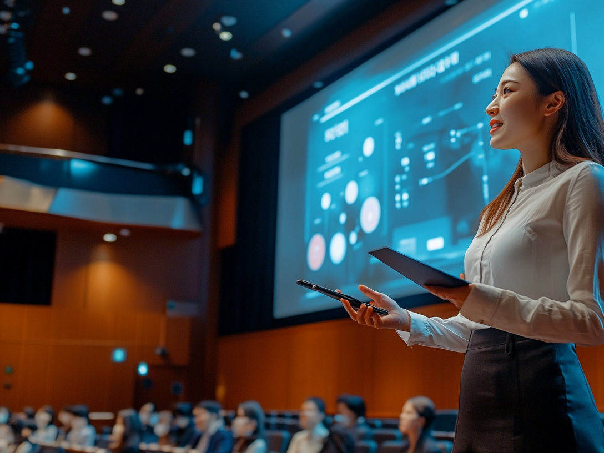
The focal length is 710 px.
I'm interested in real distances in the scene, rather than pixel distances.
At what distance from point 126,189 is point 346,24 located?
3921mm

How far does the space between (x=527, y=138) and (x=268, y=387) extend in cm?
798

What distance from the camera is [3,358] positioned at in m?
10.2

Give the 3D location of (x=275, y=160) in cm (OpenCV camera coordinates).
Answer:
(-36, -89, 953)

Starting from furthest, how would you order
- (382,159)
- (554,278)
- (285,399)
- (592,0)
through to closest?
(285,399)
(382,159)
(592,0)
(554,278)

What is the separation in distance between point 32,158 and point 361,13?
4.84 m

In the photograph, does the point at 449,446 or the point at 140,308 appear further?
the point at 140,308

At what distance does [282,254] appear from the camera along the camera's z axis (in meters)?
8.80

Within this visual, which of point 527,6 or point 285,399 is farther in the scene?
point 285,399

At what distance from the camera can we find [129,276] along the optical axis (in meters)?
10.8

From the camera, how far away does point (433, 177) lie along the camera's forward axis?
20.7 ft

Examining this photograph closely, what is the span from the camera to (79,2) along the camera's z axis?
29.5ft

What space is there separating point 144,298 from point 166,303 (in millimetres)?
507

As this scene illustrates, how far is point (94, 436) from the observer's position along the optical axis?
7.39 metres

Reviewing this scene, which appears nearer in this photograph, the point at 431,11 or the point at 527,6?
the point at 527,6

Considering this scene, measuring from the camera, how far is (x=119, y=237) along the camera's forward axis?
10983mm

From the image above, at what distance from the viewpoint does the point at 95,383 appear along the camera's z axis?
407 inches

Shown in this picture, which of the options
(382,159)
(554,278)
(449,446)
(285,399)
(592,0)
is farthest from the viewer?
(285,399)

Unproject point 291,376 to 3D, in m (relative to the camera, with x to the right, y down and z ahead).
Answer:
(-0.12, 1.81, 8.53)

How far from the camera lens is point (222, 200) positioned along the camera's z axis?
10.8m

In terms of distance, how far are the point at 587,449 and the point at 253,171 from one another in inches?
363

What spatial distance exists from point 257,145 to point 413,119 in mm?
3811

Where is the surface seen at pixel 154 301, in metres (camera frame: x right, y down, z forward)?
(-2.22, 1.13, 10.78)
